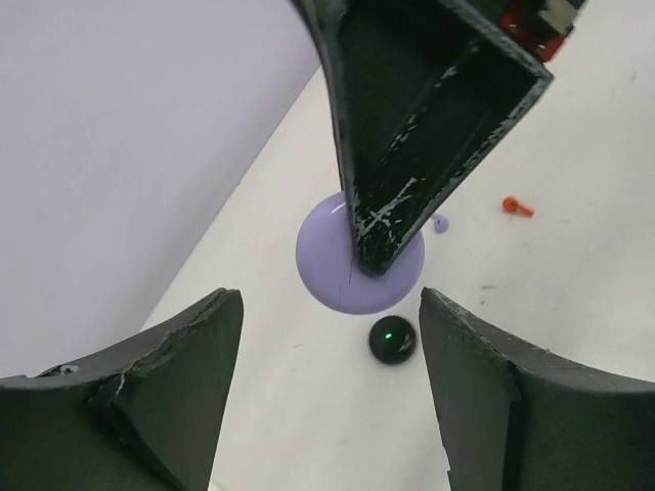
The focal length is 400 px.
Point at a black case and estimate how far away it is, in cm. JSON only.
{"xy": [392, 340], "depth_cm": 38.0}
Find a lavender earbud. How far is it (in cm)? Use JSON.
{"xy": [441, 222], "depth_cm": 44.2}
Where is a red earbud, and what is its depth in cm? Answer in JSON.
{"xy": [517, 207], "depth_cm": 40.8}
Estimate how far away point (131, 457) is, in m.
0.073
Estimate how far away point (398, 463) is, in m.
0.338
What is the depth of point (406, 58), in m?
0.119
